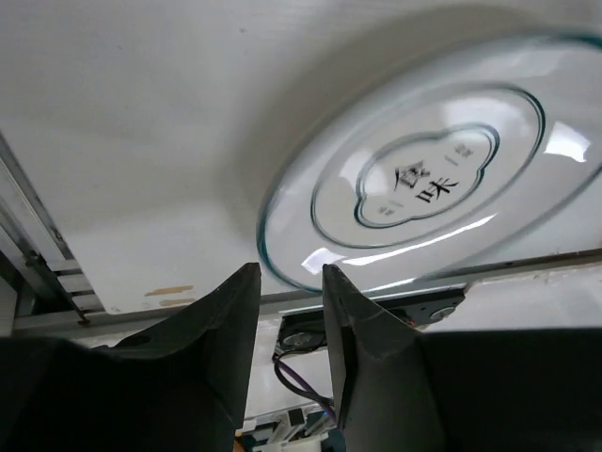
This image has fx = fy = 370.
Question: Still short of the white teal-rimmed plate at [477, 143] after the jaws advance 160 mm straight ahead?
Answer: nope

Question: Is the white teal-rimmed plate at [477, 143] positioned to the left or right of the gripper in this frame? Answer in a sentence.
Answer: Compared with the jaws, the white teal-rimmed plate at [477, 143] is off to the right.

